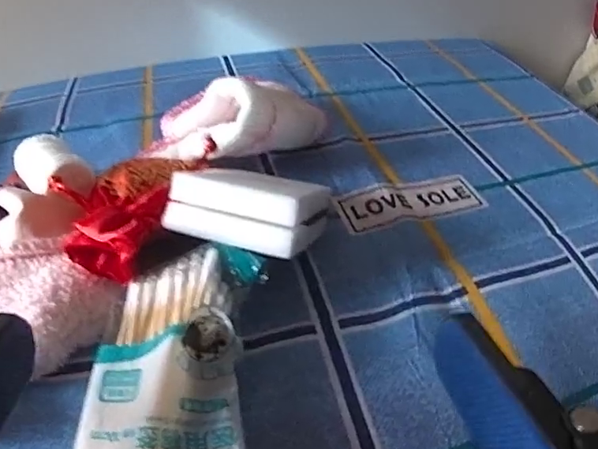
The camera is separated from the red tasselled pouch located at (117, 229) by 8 inches.
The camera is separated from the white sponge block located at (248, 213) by 8 inches.
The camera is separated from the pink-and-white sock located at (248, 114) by 10 inches.
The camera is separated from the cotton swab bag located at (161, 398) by 6 inches.
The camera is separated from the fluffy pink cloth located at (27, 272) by 8 inches.
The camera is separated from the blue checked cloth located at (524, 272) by 9 inches.
